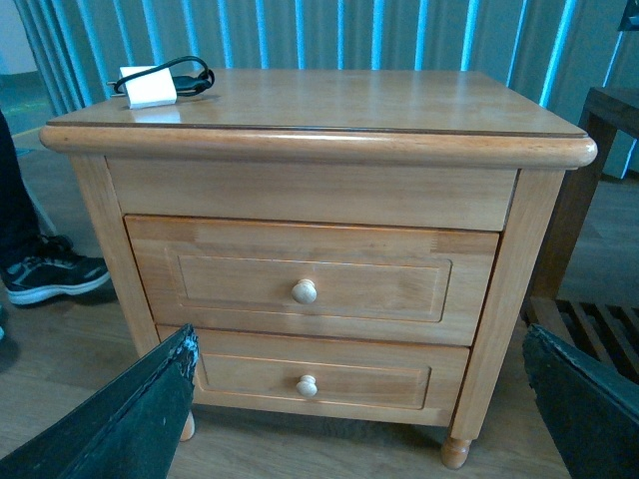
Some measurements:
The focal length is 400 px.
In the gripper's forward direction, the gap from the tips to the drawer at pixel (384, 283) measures 26cm.
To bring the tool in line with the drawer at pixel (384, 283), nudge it right.
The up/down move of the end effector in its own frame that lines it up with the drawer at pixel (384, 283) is 17cm down.
